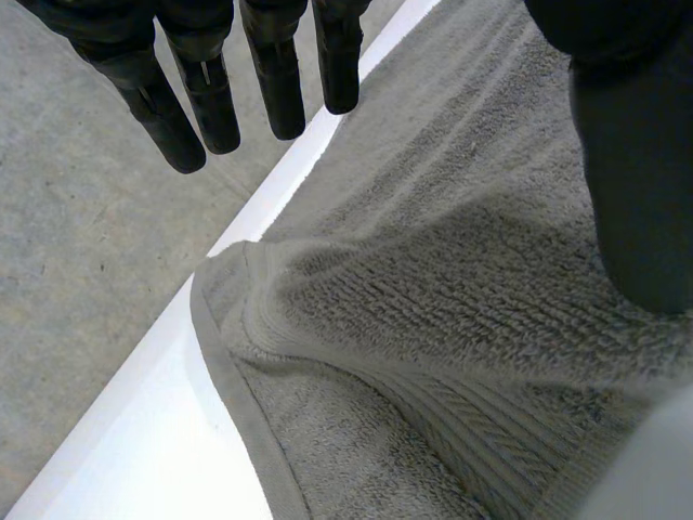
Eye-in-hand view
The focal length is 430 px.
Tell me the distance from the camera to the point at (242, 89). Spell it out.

Sixty-five centimetres.

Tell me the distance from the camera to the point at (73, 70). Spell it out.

Fifty-four centimetres.

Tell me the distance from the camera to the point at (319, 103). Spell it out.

Seventy-two centimetres.

